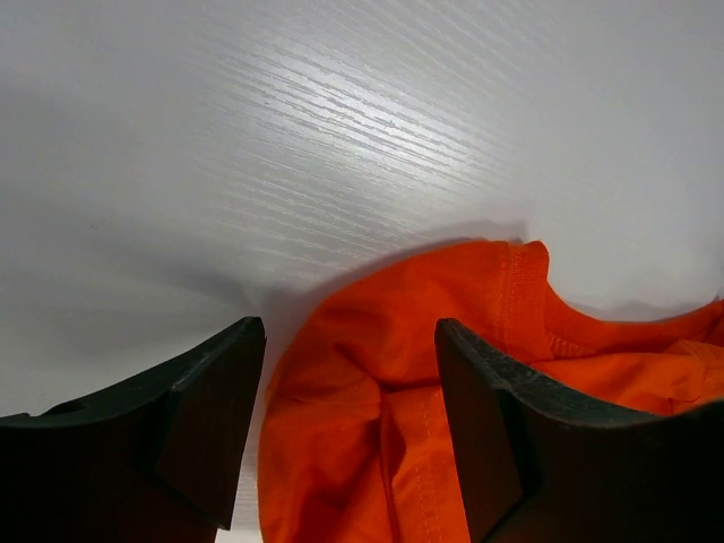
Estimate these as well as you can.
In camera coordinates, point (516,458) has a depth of 0.074m.
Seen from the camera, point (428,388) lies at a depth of 0.172m.
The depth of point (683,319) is 0.253m.
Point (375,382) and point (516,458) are 0.097m apart.
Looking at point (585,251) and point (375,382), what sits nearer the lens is point (375,382).
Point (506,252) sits 0.178m from the camera.
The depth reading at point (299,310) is 0.160m.
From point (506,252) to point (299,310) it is 0.086m.
